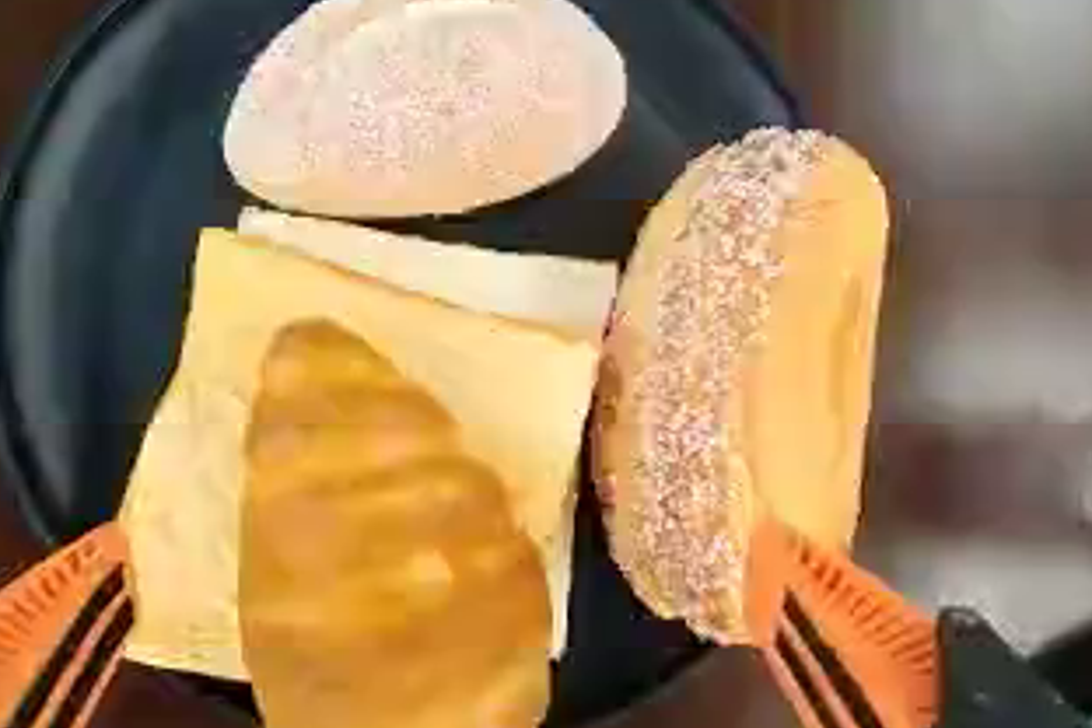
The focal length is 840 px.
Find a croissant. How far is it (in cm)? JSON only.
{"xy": [400, 680], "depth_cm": 16.5}
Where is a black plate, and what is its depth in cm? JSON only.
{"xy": [96, 141], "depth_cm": 24.2}
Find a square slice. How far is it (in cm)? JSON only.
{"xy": [180, 435], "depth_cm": 20.7}
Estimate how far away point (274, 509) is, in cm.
17.6
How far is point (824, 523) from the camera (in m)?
0.21
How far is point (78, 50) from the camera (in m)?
0.24
